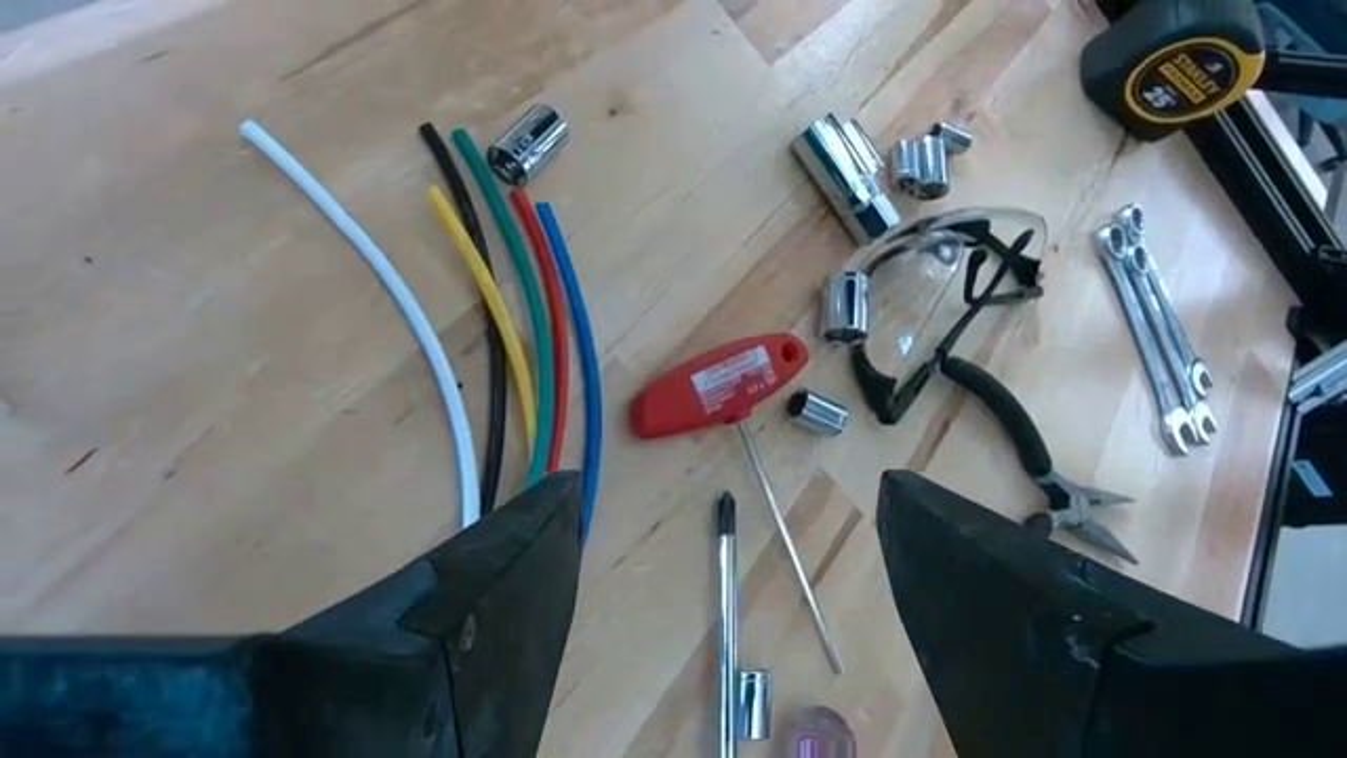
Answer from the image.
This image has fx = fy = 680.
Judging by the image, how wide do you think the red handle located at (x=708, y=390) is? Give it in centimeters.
2.6 centimeters
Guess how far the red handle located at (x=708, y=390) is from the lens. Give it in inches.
9.2 inches
